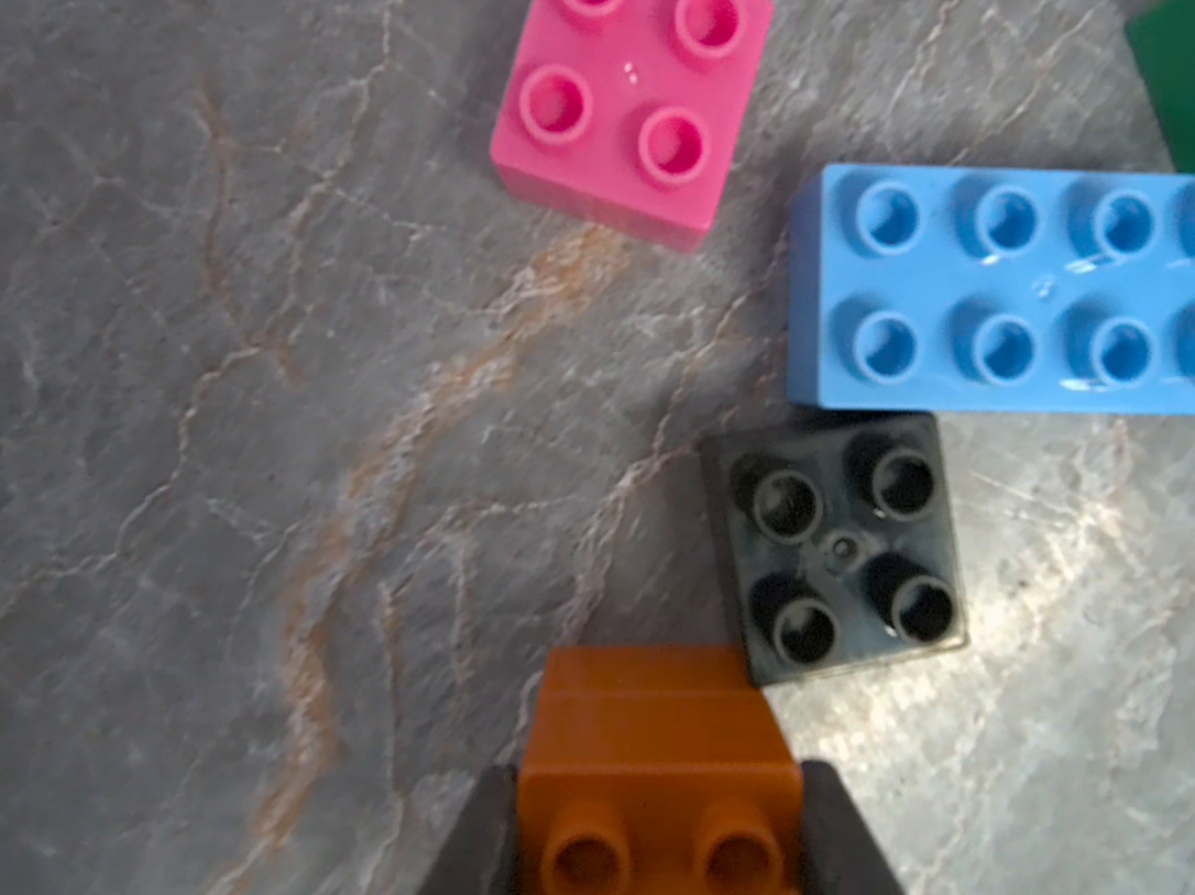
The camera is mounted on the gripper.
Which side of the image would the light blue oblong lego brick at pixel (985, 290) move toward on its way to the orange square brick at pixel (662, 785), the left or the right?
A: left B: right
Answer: A
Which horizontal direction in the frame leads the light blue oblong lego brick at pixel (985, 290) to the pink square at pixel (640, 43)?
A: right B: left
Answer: B
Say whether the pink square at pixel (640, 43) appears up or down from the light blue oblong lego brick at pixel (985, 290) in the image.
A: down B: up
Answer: B
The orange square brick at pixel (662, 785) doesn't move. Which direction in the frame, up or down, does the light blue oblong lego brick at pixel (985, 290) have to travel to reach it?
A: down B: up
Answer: A
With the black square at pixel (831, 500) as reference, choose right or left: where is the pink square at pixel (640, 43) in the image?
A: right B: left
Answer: B
